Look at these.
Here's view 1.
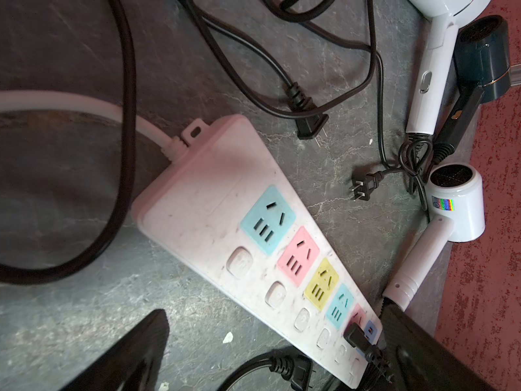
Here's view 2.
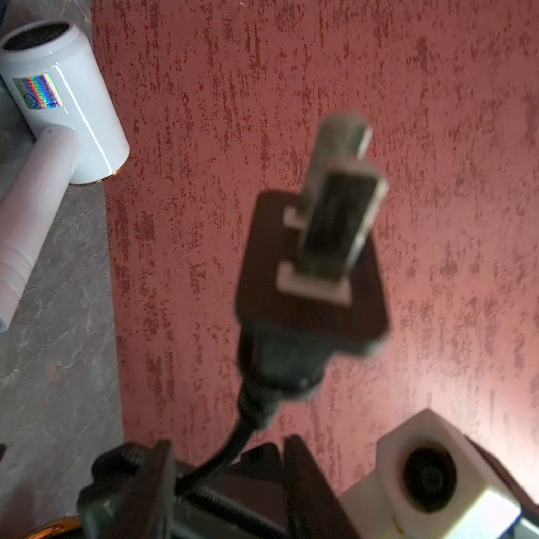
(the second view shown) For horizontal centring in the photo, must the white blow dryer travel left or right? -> right
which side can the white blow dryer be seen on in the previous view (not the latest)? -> right
